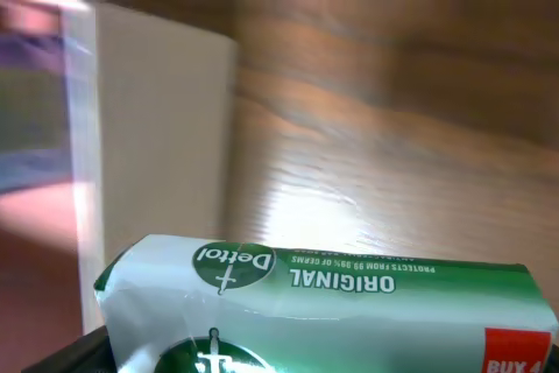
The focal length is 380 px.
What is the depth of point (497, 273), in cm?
7.2
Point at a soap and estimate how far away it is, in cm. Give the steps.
Position in the image: (331, 338)
Edges: (106, 326), (558, 326)
Span in pixels = 558 - 106 = 452 px
Real span: about 7.9 cm
Distance = focal length * real span / span in pixels = 380 * 7.9 / 452 = 6.6 cm
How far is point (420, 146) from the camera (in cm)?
17.9
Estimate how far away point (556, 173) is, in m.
0.167
